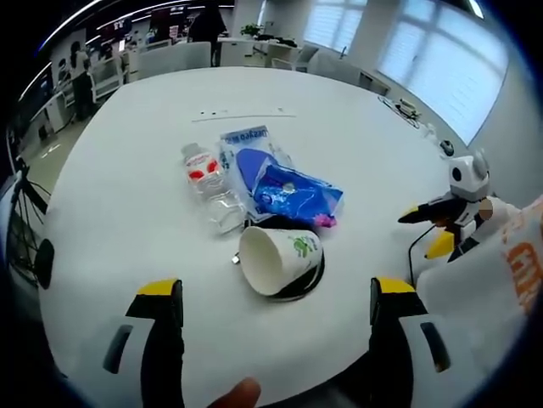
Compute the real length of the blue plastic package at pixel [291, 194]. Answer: Around 129 mm.
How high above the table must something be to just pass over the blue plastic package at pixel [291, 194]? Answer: Around 53 mm.
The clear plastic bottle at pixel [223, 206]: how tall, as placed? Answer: Around 56 mm.
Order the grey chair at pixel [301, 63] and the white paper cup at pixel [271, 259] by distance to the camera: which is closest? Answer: The white paper cup.
